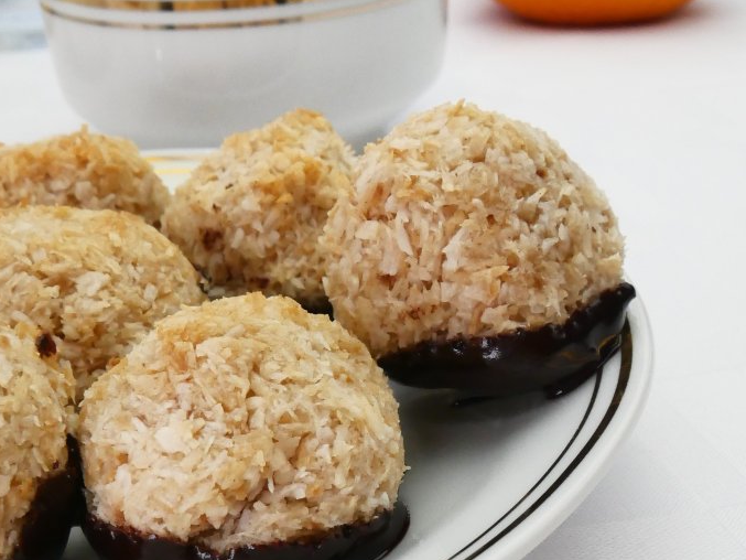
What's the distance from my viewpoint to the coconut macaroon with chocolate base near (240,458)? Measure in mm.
about 247 mm
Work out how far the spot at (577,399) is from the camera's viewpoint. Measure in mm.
about 272 mm
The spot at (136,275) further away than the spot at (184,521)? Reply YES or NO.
YES
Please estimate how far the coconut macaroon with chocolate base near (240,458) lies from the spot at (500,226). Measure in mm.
about 55 mm
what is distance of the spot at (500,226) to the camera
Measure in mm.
about 275 mm
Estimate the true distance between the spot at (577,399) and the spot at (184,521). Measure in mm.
about 60 mm
